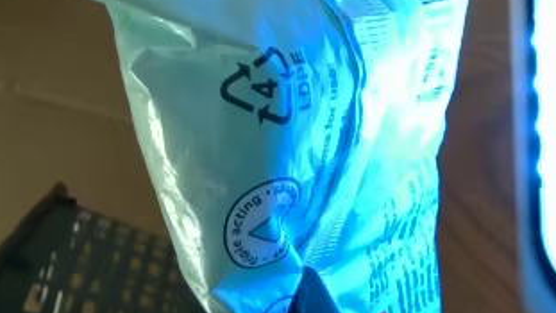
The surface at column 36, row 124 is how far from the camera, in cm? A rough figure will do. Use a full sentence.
The surface at column 36, row 124 has a depth from the camera of 86 centimetres.
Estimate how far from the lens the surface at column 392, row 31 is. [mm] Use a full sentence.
The z-distance from the camera to the surface at column 392, row 31 is 101 millimetres.
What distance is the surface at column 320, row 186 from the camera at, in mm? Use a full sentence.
In camera coordinates, the surface at column 320, row 186 has a depth of 94 millimetres.
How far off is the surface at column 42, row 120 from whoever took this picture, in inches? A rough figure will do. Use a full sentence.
Measured from the camera, the surface at column 42, row 120 is 34 inches away.
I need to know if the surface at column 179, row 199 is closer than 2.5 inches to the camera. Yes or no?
no
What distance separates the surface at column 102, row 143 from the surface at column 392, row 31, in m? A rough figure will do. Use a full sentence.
The real-world distance between the surface at column 102, row 143 and the surface at column 392, row 31 is approximately 0.82 metres.
